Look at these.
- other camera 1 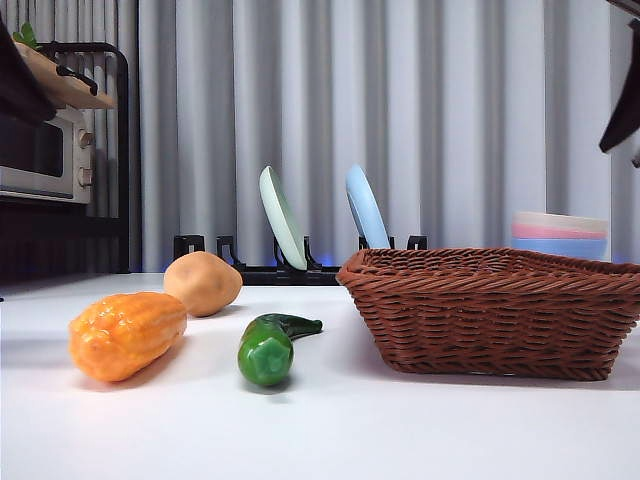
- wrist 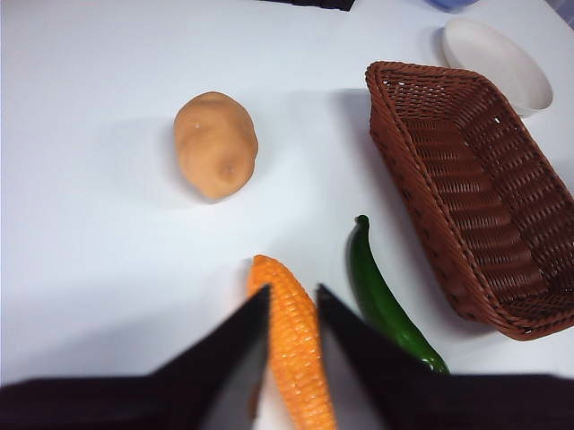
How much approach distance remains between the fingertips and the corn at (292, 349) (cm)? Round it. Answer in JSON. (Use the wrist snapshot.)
{"value_cm": 9}
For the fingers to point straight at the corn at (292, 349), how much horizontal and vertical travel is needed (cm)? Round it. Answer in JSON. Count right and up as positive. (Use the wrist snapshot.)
{"right_cm": 0, "up_cm": -9}
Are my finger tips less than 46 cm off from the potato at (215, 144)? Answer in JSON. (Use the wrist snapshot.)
{"value": true}
